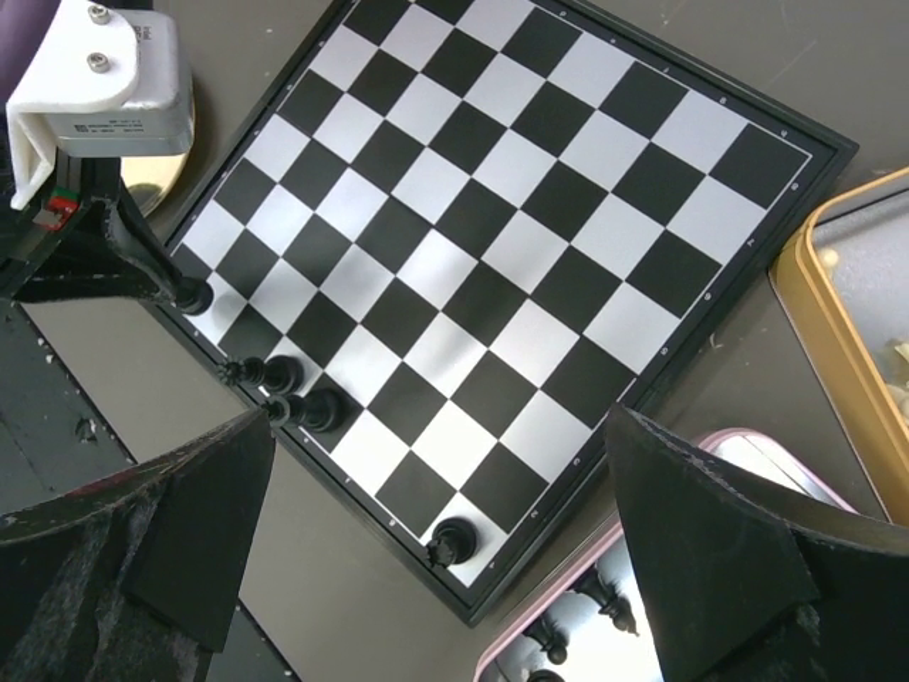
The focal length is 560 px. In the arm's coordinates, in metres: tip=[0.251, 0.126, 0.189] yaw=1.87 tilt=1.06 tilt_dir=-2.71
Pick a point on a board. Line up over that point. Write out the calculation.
Board: at (487, 209)
Where the gripper would land: (513, 433)
Offset right in the image ≈ -0.012 m
Offset up in the image ≈ 0.126 m
Image right, in the arm's axes = (cos(yaw), sin(yaw)) = (cos(1.87), sin(1.87)) = (-0.295, 0.956)
Image up, in the arm's axes = (-sin(yaw), cos(yaw)) = (-0.956, -0.295)
Move = offset right · image right + offset up · image up = -0.012 · (-0.295, 0.956) + 0.126 · (-0.956, -0.295) = (-0.117, -0.049) m
New position = tip + move = (0.251, 0.126) + (-0.117, -0.049) = (0.134, 0.077) m
Length of the move = √((-0.117)² + (-0.049)²) = 0.127 m
Lined up before the move (within 0.02 m)? 0.127 ≥ 0.02, so no
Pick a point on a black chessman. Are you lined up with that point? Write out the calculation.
Black chessman: at (279, 375)
Where the gripper would land: (513, 433)
Offset right in the image ≈ -0.135 m
Offset up in the image ≈ 0.032 m
Image right, in the arm's axes = (cos(yaw), sin(yaw)) = (cos(1.87), sin(1.87)) = (-0.295, 0.956)
Image up, in the arm's axes = (-sin(yaw), cos(yaw)) = (-0.956, -0.295)
Move = offset right · image right + offset up · image up = -0.135 · (-0.295, 0.956) + 0.032 · (-0.956, -0.295) = (0.009, -0.139) m
New position = tip + move = (0.251, 0.126) + (0.009, -0.139) = (0.260, -0.013) m
Length of the move = √(0.009² + (-0.139)²) = 0.139 m
Lined up (within 0.02 m)? 0.139 ≥ 0.02, so no
